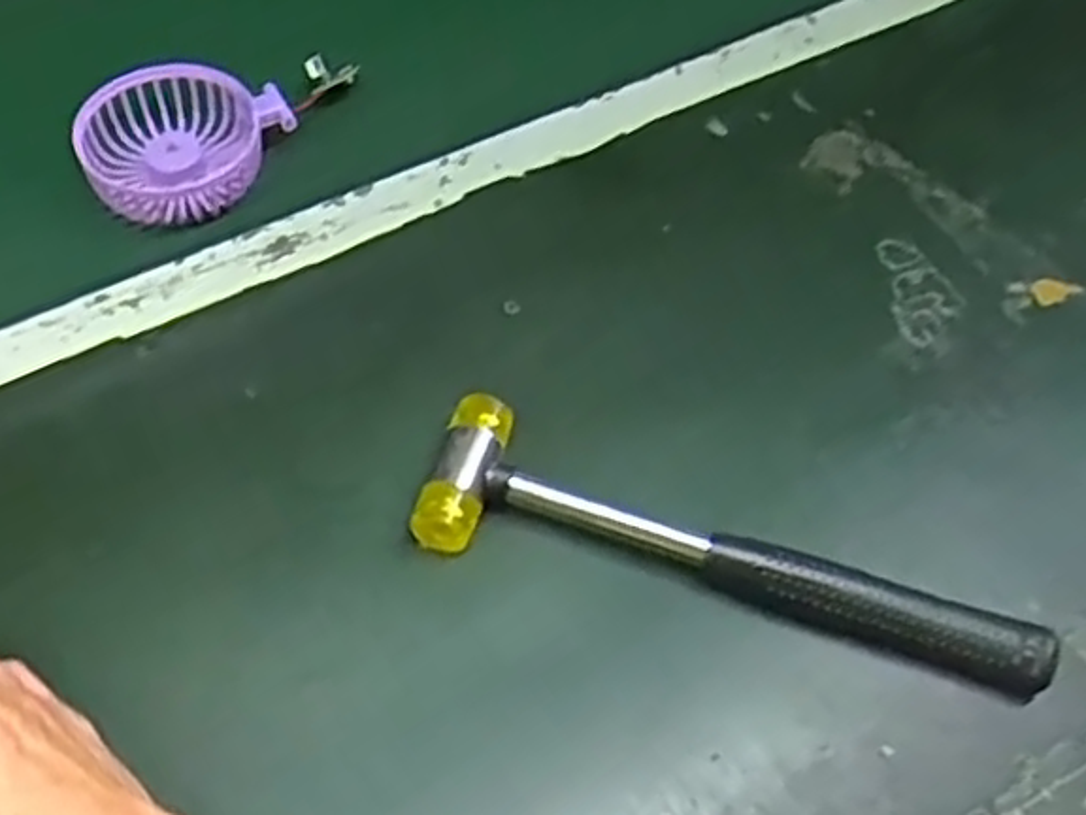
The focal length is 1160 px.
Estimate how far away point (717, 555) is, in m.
0.428
